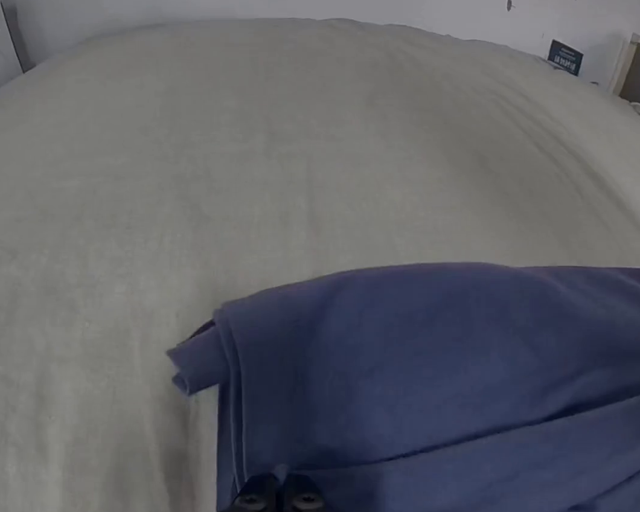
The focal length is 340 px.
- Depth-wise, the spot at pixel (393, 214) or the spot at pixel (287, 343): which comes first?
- The spot at pixel (287, 343).
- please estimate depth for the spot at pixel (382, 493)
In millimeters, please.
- 107mm.
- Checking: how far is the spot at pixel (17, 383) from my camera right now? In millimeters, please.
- 111mm.
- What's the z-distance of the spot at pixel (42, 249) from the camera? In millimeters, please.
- 169mm.
